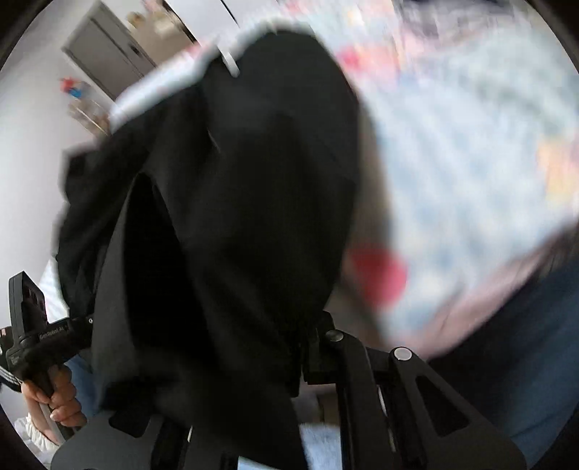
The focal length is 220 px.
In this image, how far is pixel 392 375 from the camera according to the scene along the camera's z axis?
0.063 meters

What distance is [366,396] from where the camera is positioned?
0.049 meters

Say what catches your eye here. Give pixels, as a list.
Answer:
- pale bed cover (470, 163)

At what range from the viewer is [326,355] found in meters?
0.075

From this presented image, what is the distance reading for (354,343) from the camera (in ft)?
0.245

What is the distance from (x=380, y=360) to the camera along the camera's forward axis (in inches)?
2.76

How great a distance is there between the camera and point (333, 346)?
0.247ft

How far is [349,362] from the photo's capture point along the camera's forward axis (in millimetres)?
65
